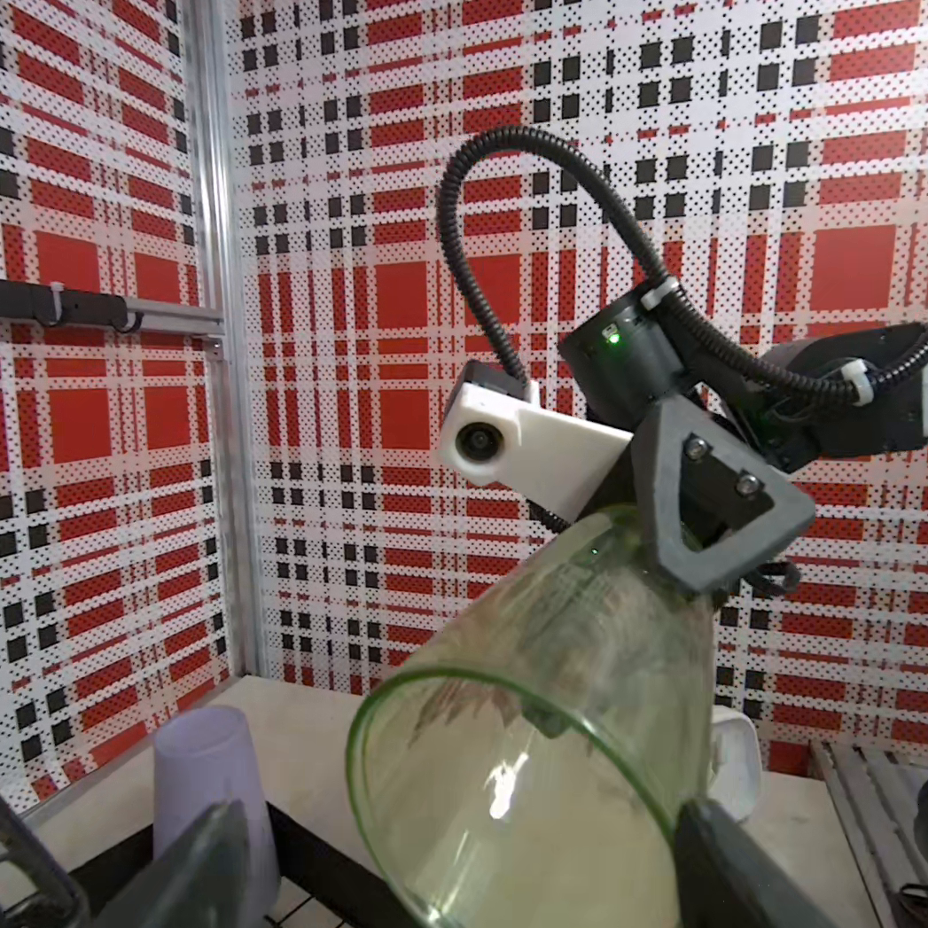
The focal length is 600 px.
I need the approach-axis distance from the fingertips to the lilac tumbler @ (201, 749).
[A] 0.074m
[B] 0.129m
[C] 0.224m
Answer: [C]
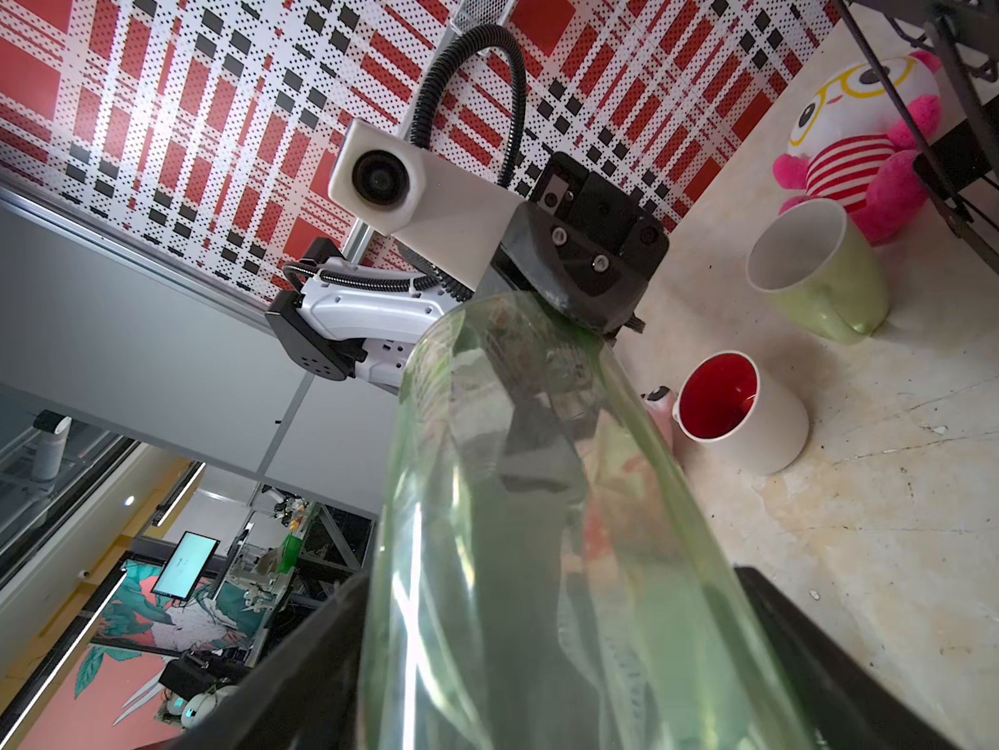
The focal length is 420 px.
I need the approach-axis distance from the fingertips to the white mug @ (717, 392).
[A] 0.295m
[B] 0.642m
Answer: [A]
